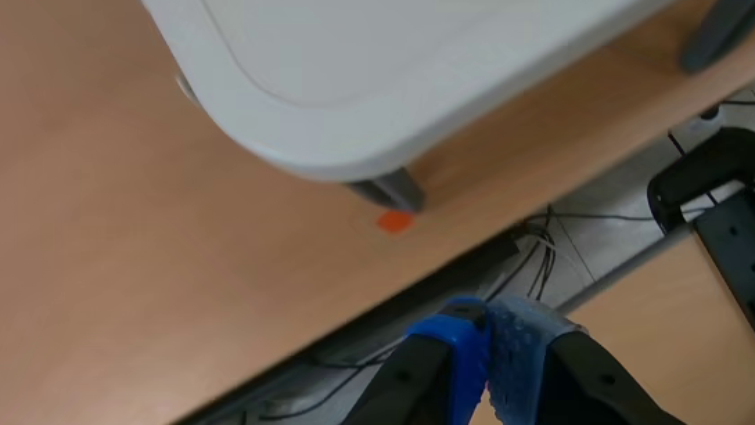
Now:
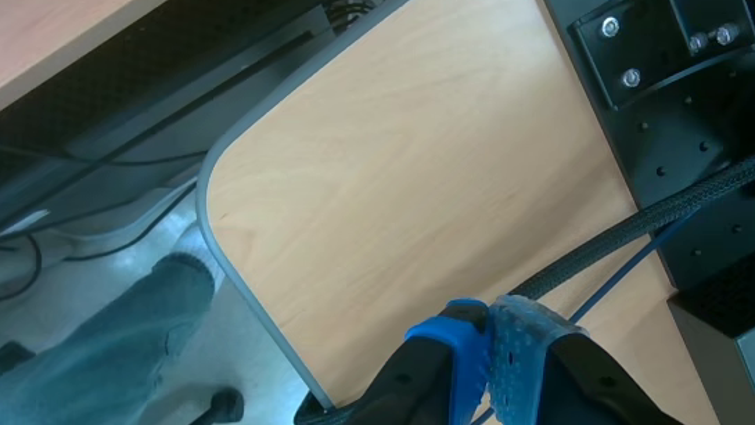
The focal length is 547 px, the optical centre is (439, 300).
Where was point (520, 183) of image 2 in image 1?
[708, 424]
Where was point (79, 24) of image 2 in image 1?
[373, 296]
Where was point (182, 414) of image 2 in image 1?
out of view
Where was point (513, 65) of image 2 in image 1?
[700, 330]
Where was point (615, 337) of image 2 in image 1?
out of view
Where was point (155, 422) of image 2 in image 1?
out of view
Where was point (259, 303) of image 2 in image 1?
out of view
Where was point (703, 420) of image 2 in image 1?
out of view
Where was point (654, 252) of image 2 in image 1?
out of view
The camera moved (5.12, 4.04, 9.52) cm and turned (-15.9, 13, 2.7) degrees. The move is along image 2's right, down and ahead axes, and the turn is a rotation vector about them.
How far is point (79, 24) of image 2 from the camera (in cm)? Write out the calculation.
Same point in image 1: (373, 296)
Lens distortion: small
With the camera's turn undone = (373, 296) rotated by (15.9, -13, -2.7) degrees = (231, 141)
Disparity in x = 231 - 79 = 152 px
Pixels from centre = 231 - 439 = -208 px
Depth = (focal length × move right - pixels from centre × move ahead) / disparity = (547 × 5.12 - (-208) × 9.52) / 152 = (2800.64 - (-1980.16)) / 152 = 4780.8 / 152 = 31.5 cm
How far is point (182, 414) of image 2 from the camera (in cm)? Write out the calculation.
Same point in image 1: out of view, so can't triangulate
Depth by eye ≈ 112.2 cm
